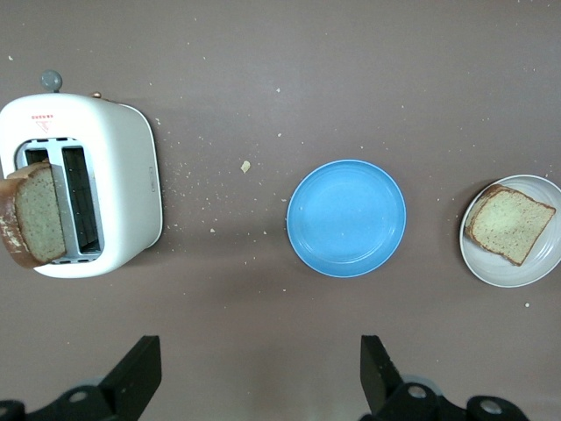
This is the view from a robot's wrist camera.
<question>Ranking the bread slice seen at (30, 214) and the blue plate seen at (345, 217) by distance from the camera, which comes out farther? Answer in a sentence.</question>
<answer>It's the blue plate.</answer>
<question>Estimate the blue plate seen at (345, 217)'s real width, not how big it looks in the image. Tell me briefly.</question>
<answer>Somewhere near 0.200 meters.</answer>
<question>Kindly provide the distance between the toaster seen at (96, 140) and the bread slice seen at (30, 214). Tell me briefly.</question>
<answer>Just about 0.106 meters.</answer>
